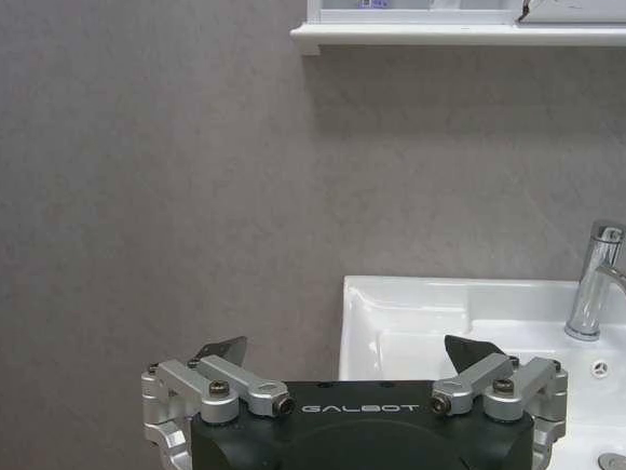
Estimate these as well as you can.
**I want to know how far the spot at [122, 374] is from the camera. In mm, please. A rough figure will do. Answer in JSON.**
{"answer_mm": 858}

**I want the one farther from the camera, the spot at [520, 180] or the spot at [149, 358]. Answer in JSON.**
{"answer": "spot at [149, 358]"}

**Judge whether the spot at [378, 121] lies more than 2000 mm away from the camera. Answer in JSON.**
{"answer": false}

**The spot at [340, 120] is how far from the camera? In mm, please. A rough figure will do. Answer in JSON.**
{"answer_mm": 701}

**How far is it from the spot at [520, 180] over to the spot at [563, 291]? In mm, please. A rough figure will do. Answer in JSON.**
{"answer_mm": 206}

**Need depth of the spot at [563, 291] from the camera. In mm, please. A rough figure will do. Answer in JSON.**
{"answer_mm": 713}

